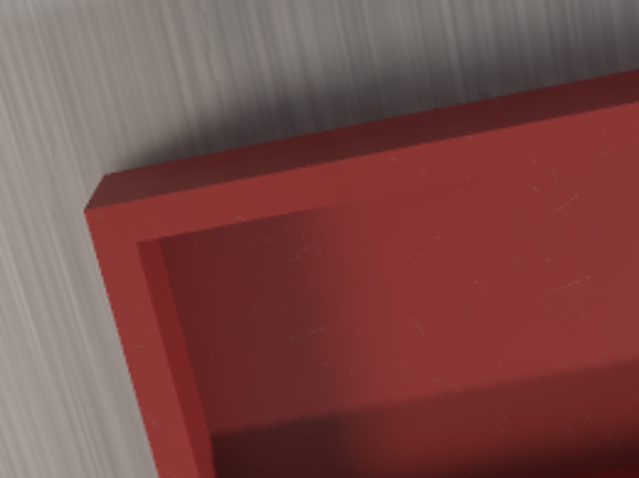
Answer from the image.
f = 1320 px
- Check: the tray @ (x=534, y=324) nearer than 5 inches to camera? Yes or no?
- no
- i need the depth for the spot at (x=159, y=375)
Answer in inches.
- Around 9.5 inches.
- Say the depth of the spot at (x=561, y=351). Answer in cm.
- The spot at (x=561, y=351) sits about 26.2 centimeters away.
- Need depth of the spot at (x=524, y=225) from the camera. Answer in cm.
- Close to 25.4 centimeters.
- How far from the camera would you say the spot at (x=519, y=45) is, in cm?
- The depth is 24.6 centimeters.
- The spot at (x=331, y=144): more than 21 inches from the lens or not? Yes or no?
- no
